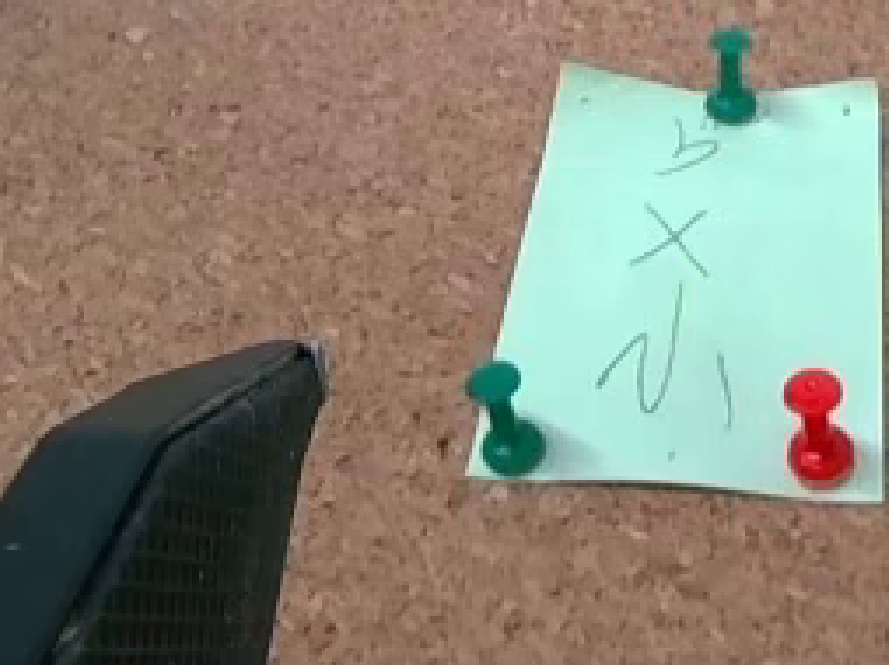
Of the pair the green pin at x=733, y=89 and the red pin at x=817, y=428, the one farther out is the green pin.
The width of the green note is 49 millimeters.
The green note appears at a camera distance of 186 millimeters.
